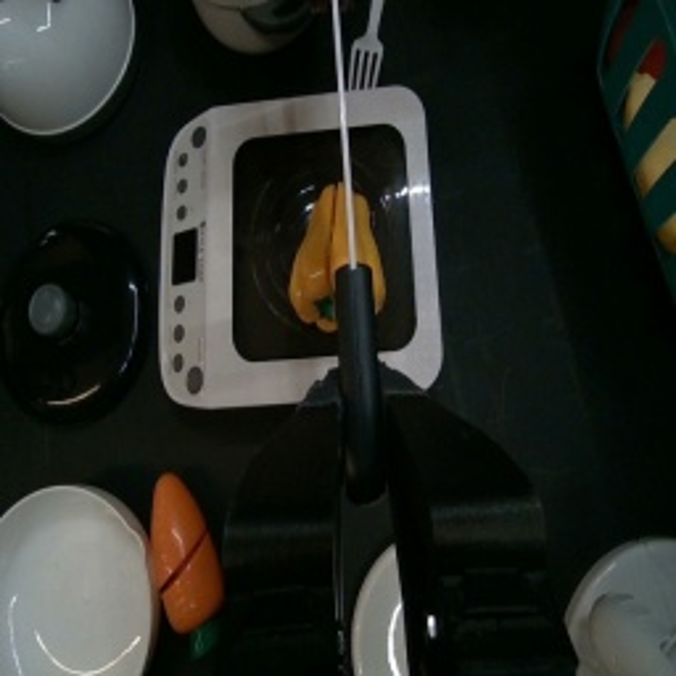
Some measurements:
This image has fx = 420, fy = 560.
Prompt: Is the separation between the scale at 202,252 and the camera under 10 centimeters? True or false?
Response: False

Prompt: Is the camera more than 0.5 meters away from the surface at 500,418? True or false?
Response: False

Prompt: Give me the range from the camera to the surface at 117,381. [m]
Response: ~0.280 meters

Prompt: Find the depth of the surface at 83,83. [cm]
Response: ~29.1 centimeters

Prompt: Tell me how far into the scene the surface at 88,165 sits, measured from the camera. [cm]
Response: ~31.6 centimeters

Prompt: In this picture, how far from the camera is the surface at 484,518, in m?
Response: ~0.072 meters

